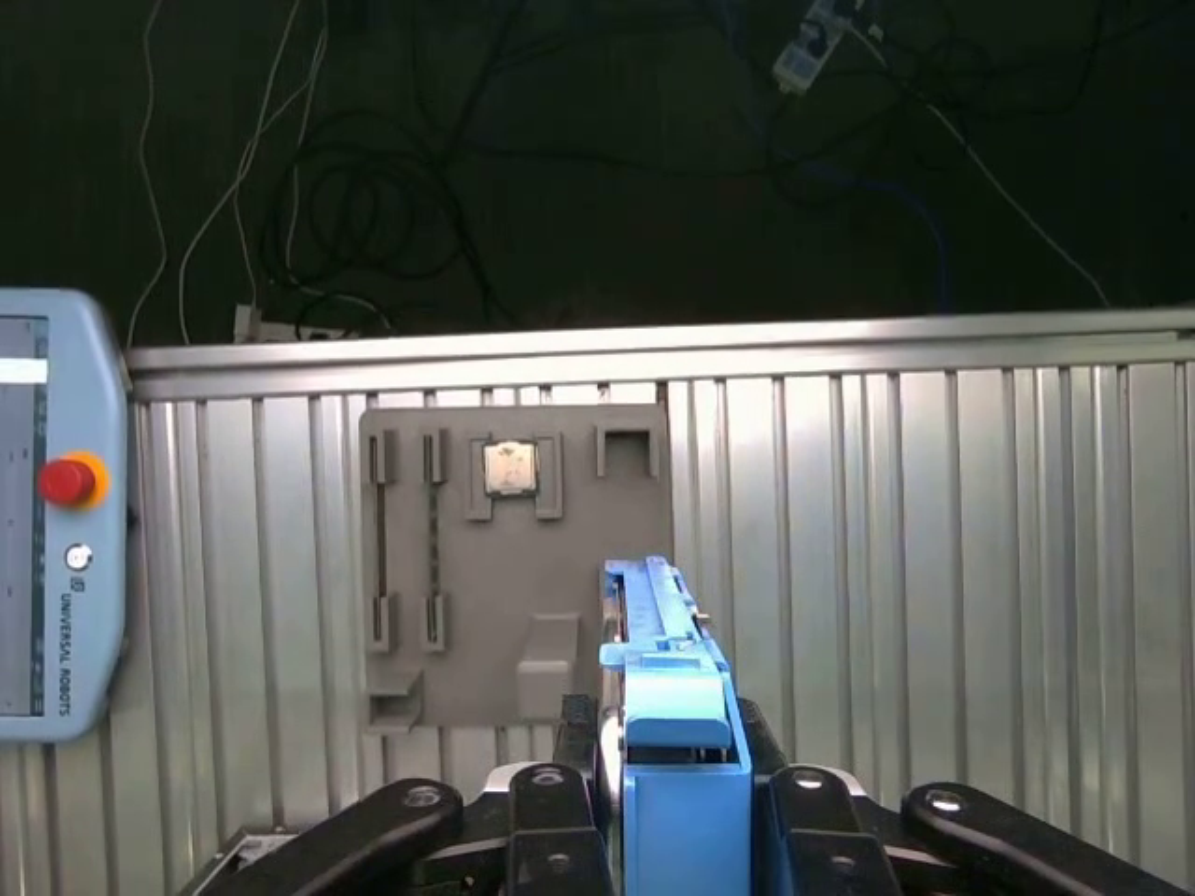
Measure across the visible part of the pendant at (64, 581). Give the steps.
Real size ≈ 29.3 cm
Edge pixels: (64, 290), (64, 740)
Size in the image = 740 - 290 = 450 px
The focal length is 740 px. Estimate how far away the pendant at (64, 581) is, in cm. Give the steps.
Distance = focal length · real size / size in the image = 740 · 29.3 / 450 = 48.2 cm
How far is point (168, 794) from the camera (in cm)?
51.4
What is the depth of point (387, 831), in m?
0.10
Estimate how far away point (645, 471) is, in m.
0.50
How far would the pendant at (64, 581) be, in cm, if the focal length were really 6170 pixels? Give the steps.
Distance = focal length · real size / size in the image = 6170 · 29.3 / 450 = 401.7 cm
